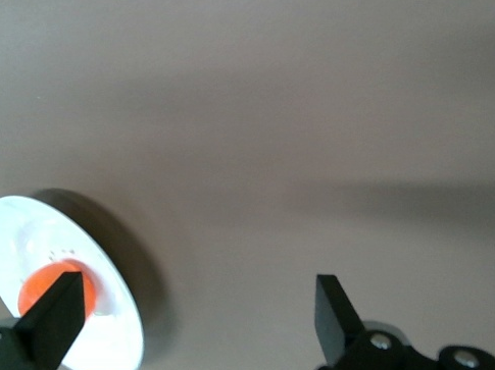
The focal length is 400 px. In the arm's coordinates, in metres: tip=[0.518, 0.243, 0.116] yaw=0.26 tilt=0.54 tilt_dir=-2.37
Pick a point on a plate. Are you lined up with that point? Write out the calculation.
Plate: pixel (109, 341)
Spot straight below the gripper: (294, 169)
Error right in the image ~ -0.182 m
Error up in the image ~ -0.231 m
Image right, in the arm's axes = (cos(yaw), sin(yaw)) = (cos(0.26), sin(0.26)) = (0.966, 0.257)
Image up, in the arm's axes = (-sin(yaw), cos(yaw)) = (-0.257, 0.966)
Move = error right * image right + error up * image up = -0.182 * (0.966, 0.257) + (-0.231) * (-0.257, 0.966) = (-0.116, -0.270) m
New position = tip + move = (0.518, 0.243) + (-0.116, -0.270) = (0.402, -0.027) m
Length of the move = sqrt((-0.116)**2 + (-0.270)**2) = 0.294 m
Lined up (within 0.02 m)? 0.294 >= 0.02, so no
